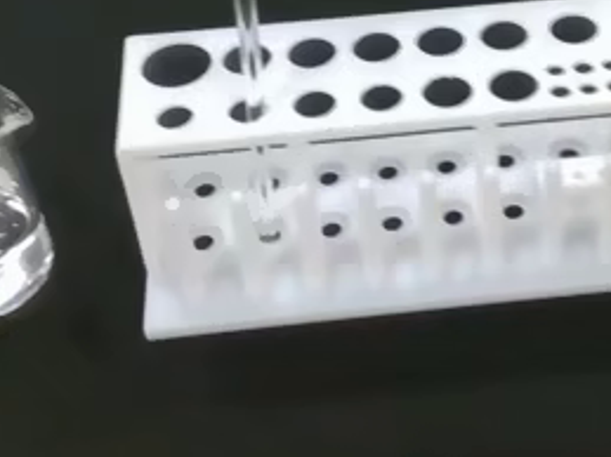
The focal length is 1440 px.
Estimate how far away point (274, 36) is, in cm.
64.3
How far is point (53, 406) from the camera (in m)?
0.609
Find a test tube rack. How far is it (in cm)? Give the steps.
Location: (390, 159)
Endpoints: (375, 15), (407, 311)
Apparent size = sqrt((407 - 375)**2 + (311 - 15)**2) = 298 px
Actual size ~ 13.3 cm
Depth = focal length * actual size / apparent size = 1440 * 13.3 / 298 = 64.3 cm
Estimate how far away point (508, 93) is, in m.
0.627
